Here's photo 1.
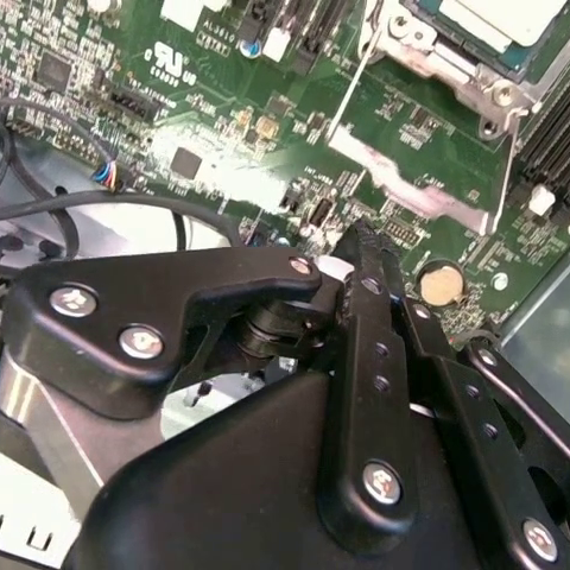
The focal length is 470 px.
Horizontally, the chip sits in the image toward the right.
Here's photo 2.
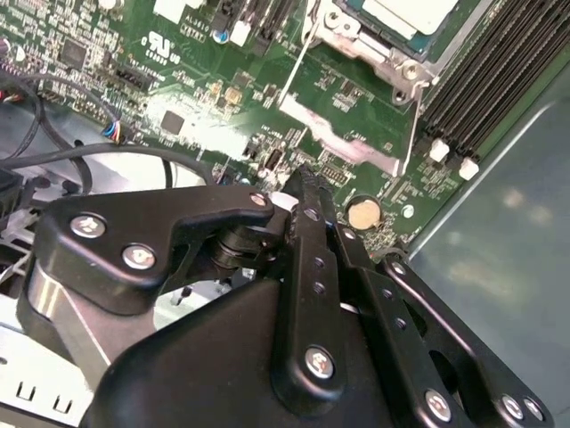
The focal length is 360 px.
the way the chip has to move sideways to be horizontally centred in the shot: left.
